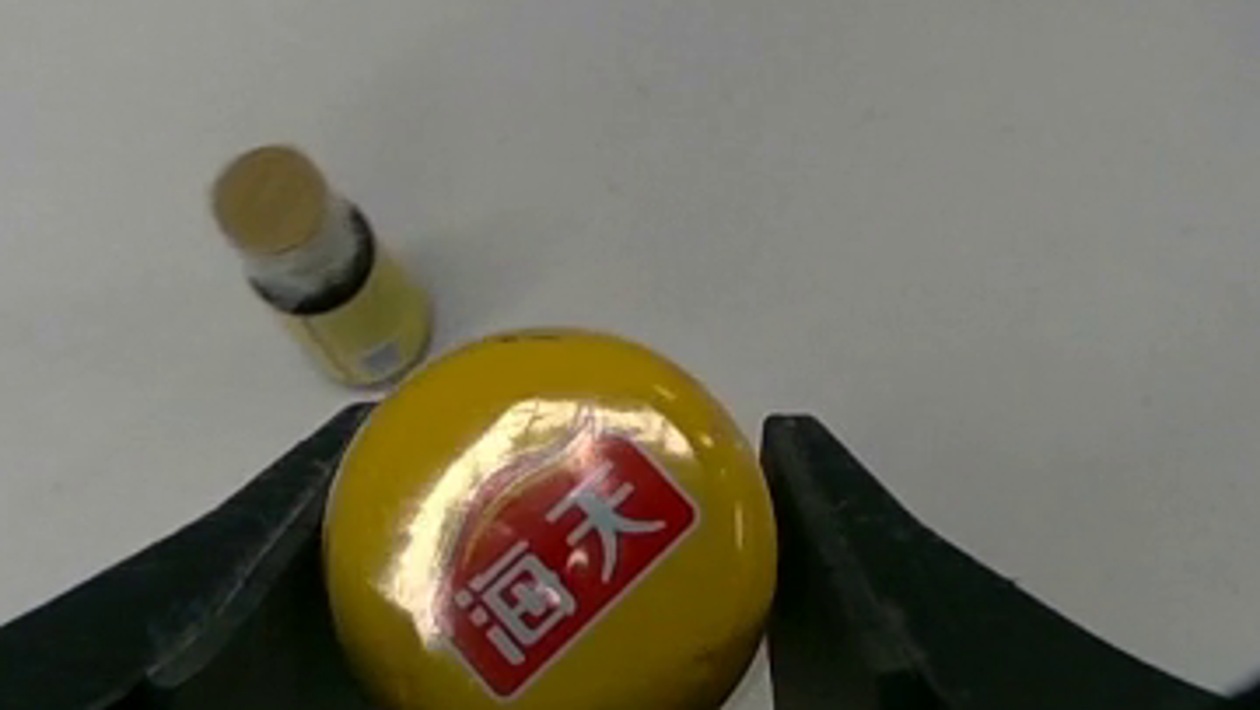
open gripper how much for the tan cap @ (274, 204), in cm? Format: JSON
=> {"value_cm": 2.9}
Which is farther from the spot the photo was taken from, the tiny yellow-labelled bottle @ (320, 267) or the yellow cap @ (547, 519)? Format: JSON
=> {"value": "tiny yellow-labelled bottle"}
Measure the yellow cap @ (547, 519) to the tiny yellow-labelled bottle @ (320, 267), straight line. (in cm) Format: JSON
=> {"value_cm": 26.8}
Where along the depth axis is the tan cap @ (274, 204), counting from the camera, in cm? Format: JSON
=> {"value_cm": 33.7}
